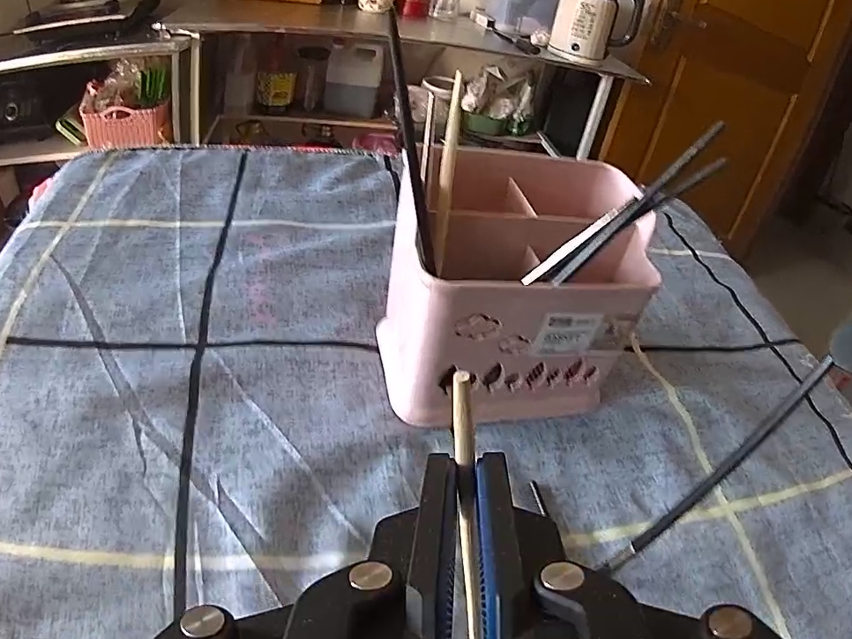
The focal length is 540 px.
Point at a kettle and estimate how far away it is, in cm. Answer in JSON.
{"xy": [586, 11], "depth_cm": 112.0}
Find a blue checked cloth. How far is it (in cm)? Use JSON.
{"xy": [160, 378], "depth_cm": 30.4}
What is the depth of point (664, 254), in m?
0.566
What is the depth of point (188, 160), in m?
0.502
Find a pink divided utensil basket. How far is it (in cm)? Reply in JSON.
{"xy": [537, 349], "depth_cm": 31.7}
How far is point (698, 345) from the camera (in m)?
0.453
